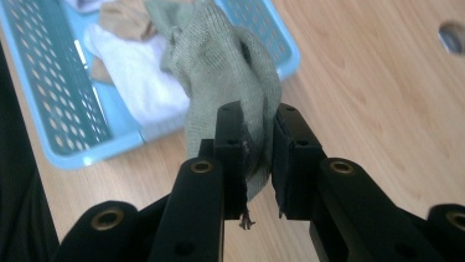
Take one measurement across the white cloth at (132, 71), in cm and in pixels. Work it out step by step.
True size: about 5.8 cm
Opposite edges: (115, 83), (163, 52)
Size in the image = sqrt((163 - 115)^2 + (83 - 52)^2) = 57 px
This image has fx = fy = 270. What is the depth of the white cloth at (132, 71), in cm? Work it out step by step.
Depth = focal length * true size / size in the image = 270 * 5.8 / 57 = 27.5 cm
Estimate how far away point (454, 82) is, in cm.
33.5
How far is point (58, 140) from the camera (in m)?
0.205
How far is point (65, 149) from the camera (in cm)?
20.6
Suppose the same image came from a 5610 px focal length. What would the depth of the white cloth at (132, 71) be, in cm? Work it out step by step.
Depth = focal length * true size / size in the image = 5610 * 5.8 / 57 = 570.8 cm
